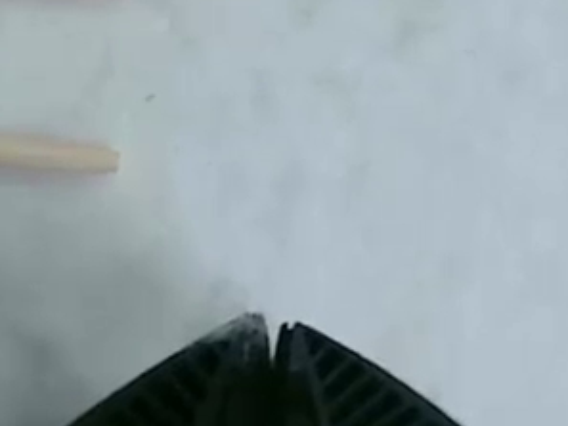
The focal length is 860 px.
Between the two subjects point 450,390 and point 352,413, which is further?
point 450,390

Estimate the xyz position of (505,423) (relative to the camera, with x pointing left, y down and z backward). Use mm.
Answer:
(-42, 39, -160)

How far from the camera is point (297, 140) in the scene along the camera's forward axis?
15.4cm

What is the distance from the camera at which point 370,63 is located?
161mm

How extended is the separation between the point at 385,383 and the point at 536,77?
3.33 inches

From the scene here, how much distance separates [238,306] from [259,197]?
0.064 feet

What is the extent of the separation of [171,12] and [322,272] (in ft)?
0.17

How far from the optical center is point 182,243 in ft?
0.48

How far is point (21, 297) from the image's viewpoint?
0.14 m

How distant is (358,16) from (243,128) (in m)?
0.03

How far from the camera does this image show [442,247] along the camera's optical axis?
161 mm

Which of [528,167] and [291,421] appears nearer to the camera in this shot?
[291,421]

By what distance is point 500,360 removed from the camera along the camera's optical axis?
0.16 meters

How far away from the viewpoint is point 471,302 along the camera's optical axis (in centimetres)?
16.1

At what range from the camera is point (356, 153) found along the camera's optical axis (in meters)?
0.16

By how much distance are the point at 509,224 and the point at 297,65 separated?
5.1cm

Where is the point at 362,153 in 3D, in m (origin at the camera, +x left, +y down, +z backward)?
(-0.014, -0.011, -0.158)

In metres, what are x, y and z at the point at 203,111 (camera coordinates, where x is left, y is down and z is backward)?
(0.014, -0.018, -0.150)

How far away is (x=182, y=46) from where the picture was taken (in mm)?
150
